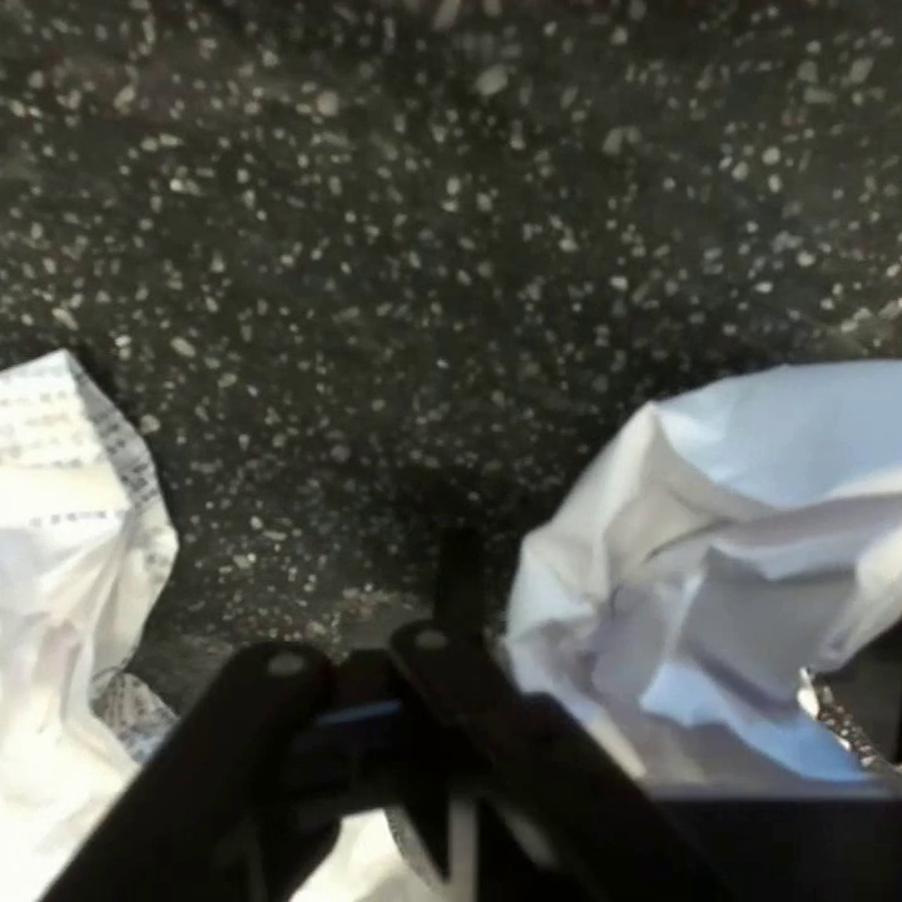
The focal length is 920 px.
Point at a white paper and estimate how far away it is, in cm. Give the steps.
Location: (737, 549)
Edges: (563, 502), (900, 615)
Span in pixels = √((900 - 563)² + (615 - 502)²) = 355 px
Real span ≈ 5.0 cm
Depth = focal length × real span / span in pixels = 920 × 5.0 / 355 = 13.0 cm
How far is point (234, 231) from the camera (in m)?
0.135
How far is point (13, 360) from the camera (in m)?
0.153
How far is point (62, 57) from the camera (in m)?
0.121
